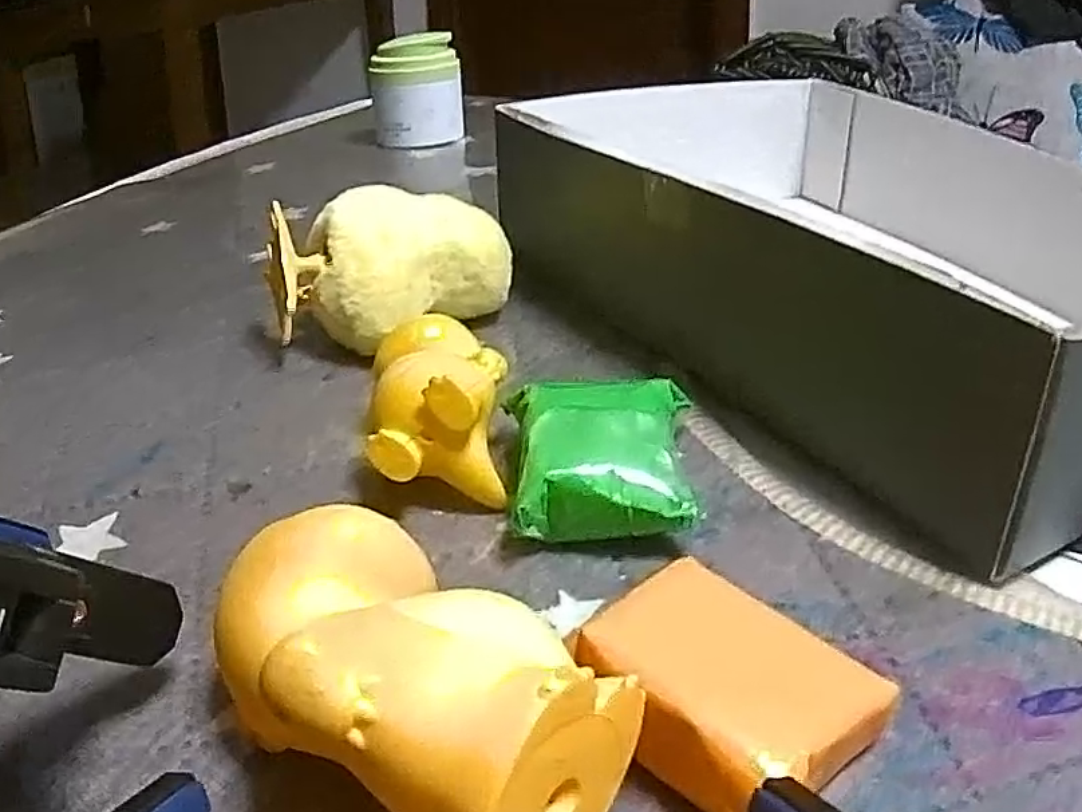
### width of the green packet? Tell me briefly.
Somewhere near 41 mm.

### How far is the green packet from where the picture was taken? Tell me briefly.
About 250 mm from the camera.

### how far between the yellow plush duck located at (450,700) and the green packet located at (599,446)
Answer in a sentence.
They're about 119 mm apart.

